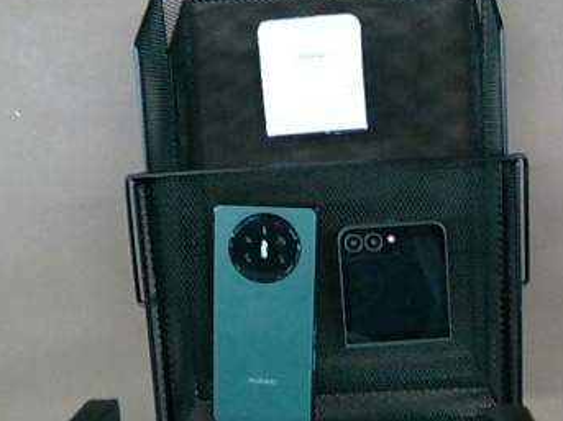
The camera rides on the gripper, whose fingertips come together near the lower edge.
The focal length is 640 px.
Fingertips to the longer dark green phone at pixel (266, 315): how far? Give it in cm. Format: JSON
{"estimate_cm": 27.3}
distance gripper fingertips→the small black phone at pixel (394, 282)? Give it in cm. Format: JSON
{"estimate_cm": 26.4}
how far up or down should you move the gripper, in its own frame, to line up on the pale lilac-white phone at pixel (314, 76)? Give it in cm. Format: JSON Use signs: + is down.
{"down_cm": -11.1}
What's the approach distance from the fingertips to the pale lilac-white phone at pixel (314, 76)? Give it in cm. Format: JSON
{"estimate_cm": 38.8}
